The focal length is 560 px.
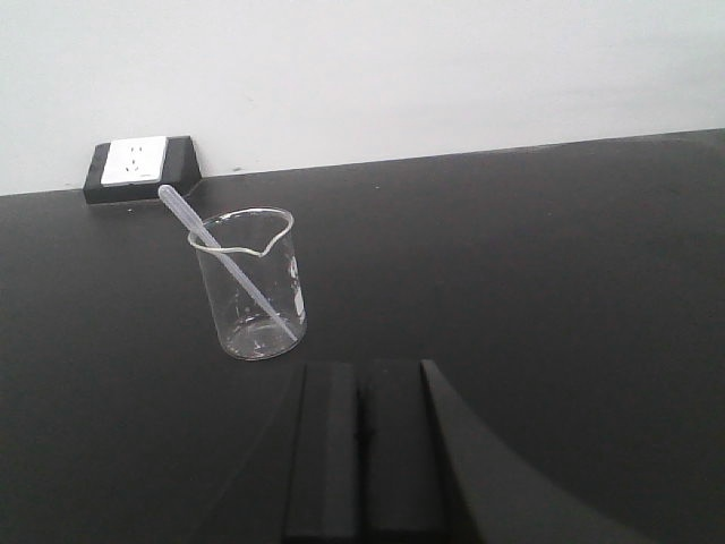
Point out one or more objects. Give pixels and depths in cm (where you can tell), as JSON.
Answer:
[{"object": "black worktop", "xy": [545, 260], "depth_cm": 52.4}, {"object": "loose dropper", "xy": [211, 241]}]

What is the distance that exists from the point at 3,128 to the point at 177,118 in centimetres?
26.9

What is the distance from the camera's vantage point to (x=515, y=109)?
0.837 meters

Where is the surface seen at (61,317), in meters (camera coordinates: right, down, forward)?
(-0.278, 0.059, 0.520)

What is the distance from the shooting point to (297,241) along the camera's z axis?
0.621m

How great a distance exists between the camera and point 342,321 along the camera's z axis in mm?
463

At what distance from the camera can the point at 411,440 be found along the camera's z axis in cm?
9.2

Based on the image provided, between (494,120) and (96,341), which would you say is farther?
(494,120)

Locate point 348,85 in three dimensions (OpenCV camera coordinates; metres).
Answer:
(-0.022, -0.249, 0.826)

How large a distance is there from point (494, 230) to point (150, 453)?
15.57 inches

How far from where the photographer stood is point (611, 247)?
0.534 meters

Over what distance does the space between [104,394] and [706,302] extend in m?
0.457

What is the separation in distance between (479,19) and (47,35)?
614 millimetres

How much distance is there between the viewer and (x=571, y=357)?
39.1 centimetres

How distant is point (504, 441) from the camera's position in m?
0.328

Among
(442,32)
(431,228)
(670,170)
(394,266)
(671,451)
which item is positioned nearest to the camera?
(671,451)

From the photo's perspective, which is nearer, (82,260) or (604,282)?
(604,282)

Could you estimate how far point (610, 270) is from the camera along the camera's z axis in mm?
495
